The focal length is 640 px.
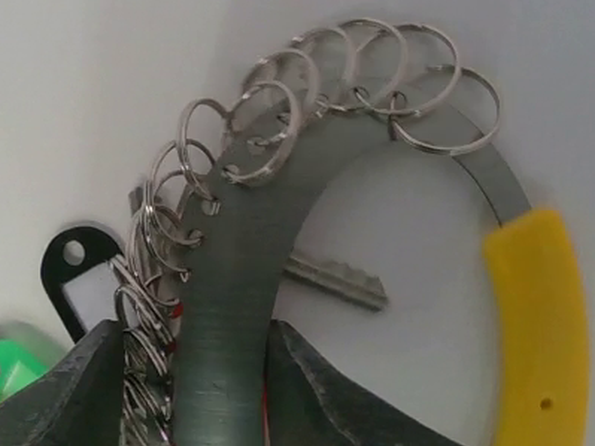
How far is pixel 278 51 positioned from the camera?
145mm

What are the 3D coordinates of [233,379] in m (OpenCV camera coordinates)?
(-0.013, 0.032, 0.129)

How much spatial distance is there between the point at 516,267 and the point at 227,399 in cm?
6.8

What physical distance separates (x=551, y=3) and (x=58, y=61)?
0.11 m

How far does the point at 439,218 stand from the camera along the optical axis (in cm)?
14.8

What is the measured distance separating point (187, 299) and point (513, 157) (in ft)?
0.25

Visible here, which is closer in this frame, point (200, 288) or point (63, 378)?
point (63, 378)

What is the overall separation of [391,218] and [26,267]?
0.09 meters

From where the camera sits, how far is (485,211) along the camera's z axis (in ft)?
0.48

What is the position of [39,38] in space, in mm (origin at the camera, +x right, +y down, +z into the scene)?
(-64, -46, 153)

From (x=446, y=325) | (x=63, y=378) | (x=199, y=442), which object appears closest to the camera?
(x=63, y=378)

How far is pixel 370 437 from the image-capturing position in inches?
3.20

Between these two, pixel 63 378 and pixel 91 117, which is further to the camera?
pixel 91 117

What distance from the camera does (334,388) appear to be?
0.10 metres

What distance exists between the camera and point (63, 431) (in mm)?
78

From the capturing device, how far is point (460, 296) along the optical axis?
0.15 metres

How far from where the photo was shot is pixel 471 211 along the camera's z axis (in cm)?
14.7

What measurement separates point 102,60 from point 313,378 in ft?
0.31

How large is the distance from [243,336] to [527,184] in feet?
0.23

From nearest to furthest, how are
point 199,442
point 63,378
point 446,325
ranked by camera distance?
point 63,378 → point 199,442 → point 446,325

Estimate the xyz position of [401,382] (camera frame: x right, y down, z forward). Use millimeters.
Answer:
(23, 37, 151)

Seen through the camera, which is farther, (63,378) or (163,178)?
(163,178)

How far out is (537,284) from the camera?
145 millimetres
